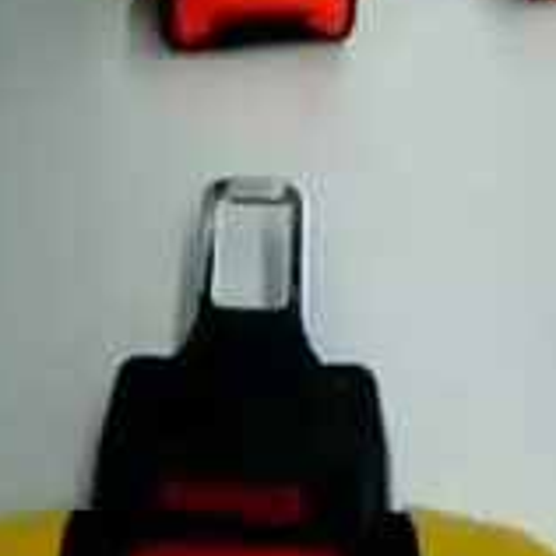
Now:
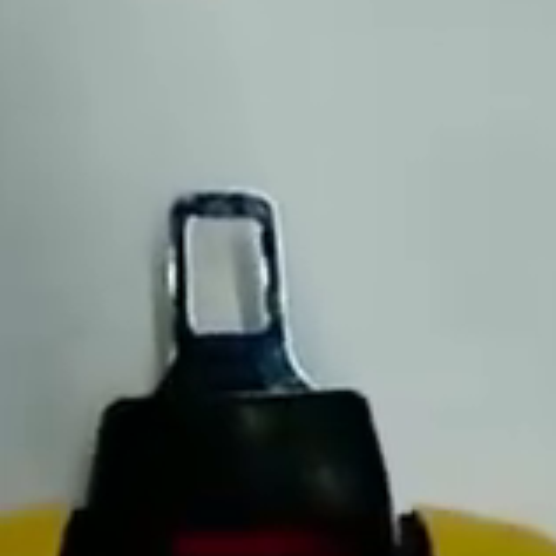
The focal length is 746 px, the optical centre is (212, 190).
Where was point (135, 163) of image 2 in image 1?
out of view
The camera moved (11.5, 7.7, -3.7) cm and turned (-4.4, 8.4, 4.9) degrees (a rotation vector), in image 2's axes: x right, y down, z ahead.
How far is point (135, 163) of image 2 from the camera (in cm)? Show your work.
Match in image 1: out of view, so can't triangulate
Depth by eye ≈ 16.4 cm
